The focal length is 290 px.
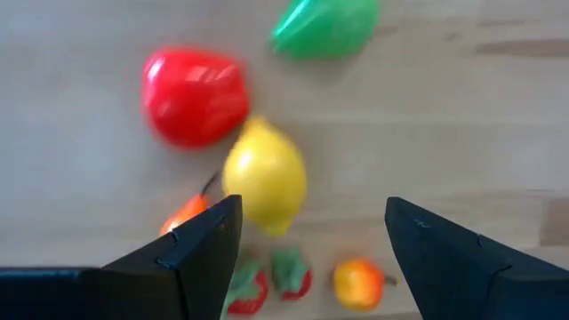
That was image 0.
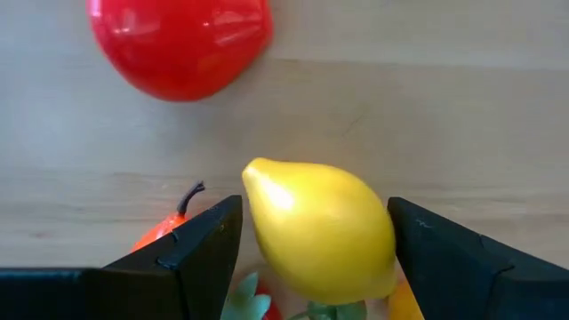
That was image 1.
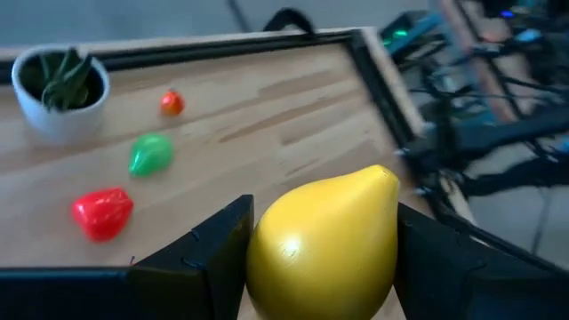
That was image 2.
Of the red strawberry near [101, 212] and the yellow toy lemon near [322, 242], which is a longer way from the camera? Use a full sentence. As for the red strawberry near [101, 212] and the yellow toy lemon near [322, 242], the farther away is the red strawberry.
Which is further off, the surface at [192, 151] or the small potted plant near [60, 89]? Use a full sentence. Between the surface at [192, 151] and the small potted plant near [60, 89], the more distant from the lens is the surface at [192, 151].
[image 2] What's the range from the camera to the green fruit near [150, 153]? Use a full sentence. Seen from the camera, the green fruit near [150, 153] lies at a depth of 0.36 meters.
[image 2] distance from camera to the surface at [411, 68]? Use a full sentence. The z-distance from the camera to the surface at [411, 68] is 2.49 meters.
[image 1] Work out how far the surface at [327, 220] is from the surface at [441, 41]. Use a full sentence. A straight line from the surface at [327, 220] to the surface at [441, 41] would be 0.08 meters long.
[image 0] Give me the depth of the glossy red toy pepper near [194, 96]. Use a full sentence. The depth of the glossy red toy pepper near [194, 96] is 0.14 meters.
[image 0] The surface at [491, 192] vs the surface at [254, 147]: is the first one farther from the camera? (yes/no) Yes.
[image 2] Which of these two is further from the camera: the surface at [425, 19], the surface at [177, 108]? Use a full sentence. As for the surface at [425, 19] and the surface at [177, 108], the farther away is the surface at [425, 19].
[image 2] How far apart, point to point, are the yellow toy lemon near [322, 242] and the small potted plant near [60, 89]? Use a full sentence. The distance from the yellow toy lemon near [322, 242] to the small potted plant near [60, 89] is 0.31 meters.
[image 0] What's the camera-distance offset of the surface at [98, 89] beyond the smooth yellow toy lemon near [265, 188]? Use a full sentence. Depth-wise, the surface at [98, 89] exceeds the smooth yellow toy lemon near [265, 188] by 0.02 meters.
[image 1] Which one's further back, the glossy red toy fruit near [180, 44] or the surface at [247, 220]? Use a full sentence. When the glossy red toy fruit near [180, 44] and the surface at [247, 220] are compared by camera distance, the farther is the surface at [247, 220].
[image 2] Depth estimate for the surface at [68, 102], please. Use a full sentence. The photo places the surface at [68, 102] at a depth of 0.27 meters.
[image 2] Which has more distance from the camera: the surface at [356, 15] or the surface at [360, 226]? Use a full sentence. Of the two, the surface at [360, 226] and the surface at [356, 15], the farther is the surface at [356, 15].
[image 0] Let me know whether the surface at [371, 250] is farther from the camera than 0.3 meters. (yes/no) No.
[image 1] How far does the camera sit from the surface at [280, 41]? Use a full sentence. The distance between the lens and the surface at [280, 41] is 0.11 meters.
